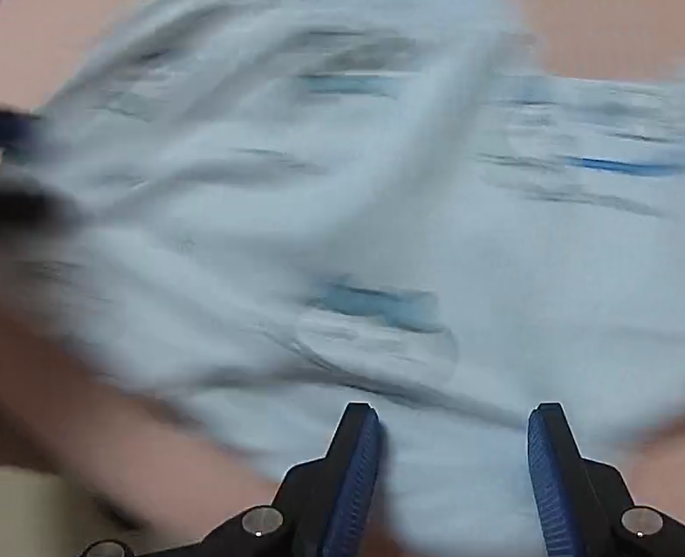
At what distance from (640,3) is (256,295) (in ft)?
0.71

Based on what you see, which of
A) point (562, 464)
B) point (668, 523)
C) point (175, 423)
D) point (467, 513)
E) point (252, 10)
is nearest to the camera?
point (668, 523)

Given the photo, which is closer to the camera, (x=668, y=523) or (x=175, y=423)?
(x=668, y=523)

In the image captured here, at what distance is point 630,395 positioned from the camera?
0.12 meters

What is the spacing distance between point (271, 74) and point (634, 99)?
4.89 inches

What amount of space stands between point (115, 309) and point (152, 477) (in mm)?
51

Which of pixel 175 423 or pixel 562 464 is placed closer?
pixel 562 464

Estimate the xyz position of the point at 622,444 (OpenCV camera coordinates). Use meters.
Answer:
(0.070, 0.044, 0.120)

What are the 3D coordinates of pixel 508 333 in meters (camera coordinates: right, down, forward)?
(0.042, 0.014, 0.132)

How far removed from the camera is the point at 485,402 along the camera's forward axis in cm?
12.7

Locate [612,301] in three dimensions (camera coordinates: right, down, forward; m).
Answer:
(0.070, 0.006, 0.128)

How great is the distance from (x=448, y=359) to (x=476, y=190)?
0.164ft

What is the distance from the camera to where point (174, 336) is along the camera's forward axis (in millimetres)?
150

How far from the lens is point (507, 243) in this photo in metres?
0.14

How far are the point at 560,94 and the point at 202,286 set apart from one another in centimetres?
12.7

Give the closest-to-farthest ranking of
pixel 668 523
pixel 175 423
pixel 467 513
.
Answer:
pixel 668 523 → pixel 467 513 → pixel 175 423

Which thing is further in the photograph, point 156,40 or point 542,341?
point 156,40

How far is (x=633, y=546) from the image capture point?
63 millimetres

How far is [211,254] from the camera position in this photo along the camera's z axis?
154mm

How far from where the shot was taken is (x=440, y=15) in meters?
0.18

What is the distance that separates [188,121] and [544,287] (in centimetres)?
12.7

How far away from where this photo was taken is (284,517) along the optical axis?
0.264 feet

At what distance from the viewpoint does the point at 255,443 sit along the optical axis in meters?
0.14
